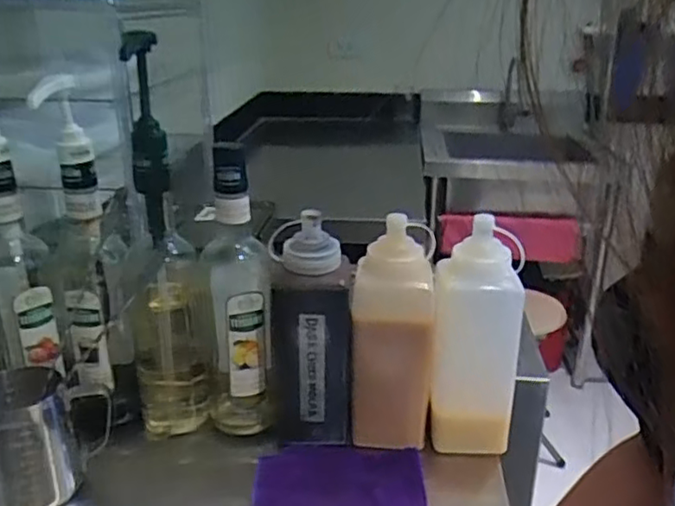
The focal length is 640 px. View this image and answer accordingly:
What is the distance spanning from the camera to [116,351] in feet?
2.463

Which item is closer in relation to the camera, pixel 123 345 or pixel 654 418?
pixel 654 418

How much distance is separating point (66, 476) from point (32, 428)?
7.7 centimetres

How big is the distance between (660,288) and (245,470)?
480 millimetres

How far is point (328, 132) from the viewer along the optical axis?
294.4cm

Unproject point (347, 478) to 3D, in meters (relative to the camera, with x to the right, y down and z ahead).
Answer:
(0.009, 0.217, 0.612)

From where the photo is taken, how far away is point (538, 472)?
73.7 cm

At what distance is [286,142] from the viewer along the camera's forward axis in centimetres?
252.8

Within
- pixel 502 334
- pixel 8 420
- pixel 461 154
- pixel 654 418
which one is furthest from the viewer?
pixel 461 154

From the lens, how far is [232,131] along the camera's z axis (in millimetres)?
2257

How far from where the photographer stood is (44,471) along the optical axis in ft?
1.899

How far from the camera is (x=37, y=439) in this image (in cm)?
56.7

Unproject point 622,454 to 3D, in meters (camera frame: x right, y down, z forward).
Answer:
(0.171, 0.121, 0.383)

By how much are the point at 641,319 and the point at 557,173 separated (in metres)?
2.063

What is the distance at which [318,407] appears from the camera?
65.2 cm

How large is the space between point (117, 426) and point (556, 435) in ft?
1.627

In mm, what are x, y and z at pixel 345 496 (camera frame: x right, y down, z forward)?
(7, 225, 589)

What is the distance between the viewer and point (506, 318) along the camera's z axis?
2.000 feet

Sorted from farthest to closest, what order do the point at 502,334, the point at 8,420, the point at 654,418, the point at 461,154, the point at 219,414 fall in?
the point at 461,154 → the point at 219,414 → the point at 502,334 → the point at 8,420 → the point at 654,418

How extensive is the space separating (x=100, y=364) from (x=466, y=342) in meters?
0.376

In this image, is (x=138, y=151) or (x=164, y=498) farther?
(x=164, y=498)

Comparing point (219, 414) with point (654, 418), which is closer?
point (654, 418)

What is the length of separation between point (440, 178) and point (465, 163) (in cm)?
20.8
